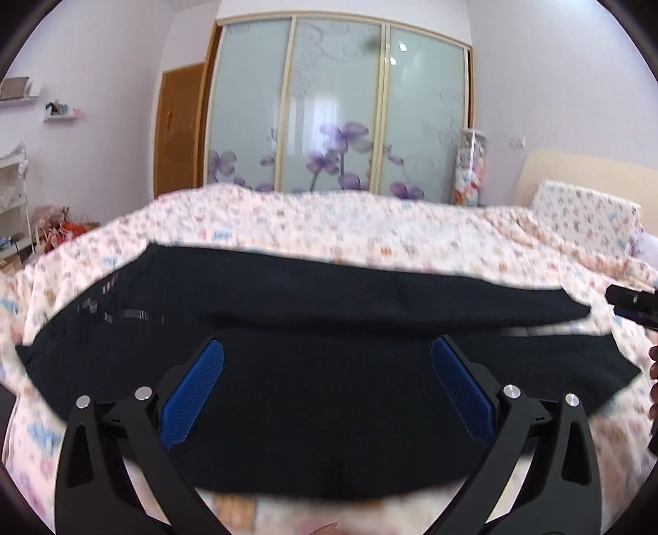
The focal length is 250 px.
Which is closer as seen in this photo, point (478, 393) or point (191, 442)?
point (478, 393)

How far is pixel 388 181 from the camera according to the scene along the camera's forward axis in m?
2.113

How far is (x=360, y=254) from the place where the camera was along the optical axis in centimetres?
53.1

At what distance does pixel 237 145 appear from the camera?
1971 mm

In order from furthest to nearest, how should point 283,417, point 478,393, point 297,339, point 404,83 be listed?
point 404,83 → point 297,339 → point 283,417 → point 478,393

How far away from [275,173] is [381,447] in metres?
2.209

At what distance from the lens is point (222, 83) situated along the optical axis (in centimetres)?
171.6

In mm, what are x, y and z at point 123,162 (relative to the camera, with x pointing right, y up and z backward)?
(-2222, 1162, -1882)

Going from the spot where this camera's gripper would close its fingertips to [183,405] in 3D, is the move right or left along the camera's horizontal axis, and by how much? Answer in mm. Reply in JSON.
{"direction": "left", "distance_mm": 50}

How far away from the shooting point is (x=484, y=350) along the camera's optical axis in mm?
249

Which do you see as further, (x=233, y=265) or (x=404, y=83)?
(x=404, y=83)

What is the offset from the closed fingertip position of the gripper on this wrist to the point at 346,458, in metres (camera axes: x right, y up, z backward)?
(0.013, -0.097, -0.010)

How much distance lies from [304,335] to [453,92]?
260.1 cm

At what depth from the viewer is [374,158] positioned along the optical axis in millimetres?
2034

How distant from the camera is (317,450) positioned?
0.145 meters

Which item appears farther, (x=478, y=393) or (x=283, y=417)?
(x=283, y=417)

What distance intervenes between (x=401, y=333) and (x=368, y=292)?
0.070 m

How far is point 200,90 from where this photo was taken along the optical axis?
1666 millimetres

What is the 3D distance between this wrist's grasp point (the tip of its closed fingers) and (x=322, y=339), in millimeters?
133

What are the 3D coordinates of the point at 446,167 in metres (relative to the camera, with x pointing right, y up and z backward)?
(1.101, 0.953, -2.044)

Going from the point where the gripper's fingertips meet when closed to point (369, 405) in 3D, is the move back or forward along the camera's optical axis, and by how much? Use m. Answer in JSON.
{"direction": "forward", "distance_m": 0.059}

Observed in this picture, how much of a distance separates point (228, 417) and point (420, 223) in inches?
36.21

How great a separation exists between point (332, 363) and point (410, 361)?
8.1cm

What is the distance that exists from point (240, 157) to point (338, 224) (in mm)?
1669

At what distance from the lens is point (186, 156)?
7.455 ft

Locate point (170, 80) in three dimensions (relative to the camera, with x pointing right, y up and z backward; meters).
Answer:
(-1.930, 2.302, -1.974)

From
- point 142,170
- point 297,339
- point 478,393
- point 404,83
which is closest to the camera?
point 478,393
